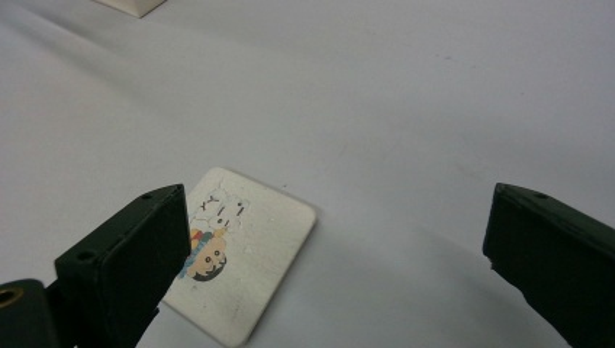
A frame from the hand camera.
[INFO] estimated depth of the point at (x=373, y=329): 4.2in
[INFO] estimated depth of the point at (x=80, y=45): 9.6in
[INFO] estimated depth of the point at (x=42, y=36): 10.3in
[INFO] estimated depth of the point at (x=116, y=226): 2.7in
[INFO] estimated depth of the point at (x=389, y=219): 5.0in
